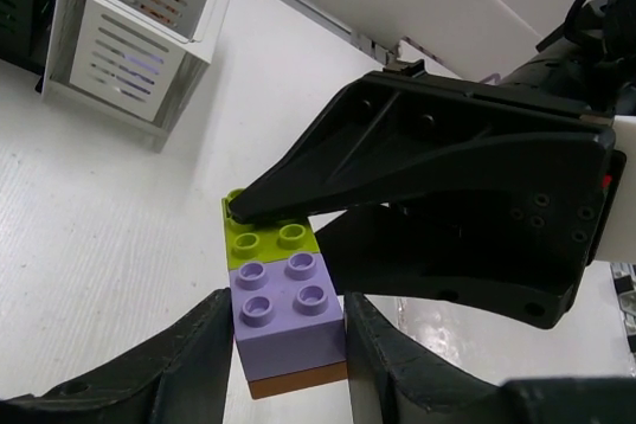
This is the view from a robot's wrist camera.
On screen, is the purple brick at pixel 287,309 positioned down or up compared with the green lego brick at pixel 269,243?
Down.
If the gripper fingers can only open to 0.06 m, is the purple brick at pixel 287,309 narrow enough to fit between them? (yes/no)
Yes.
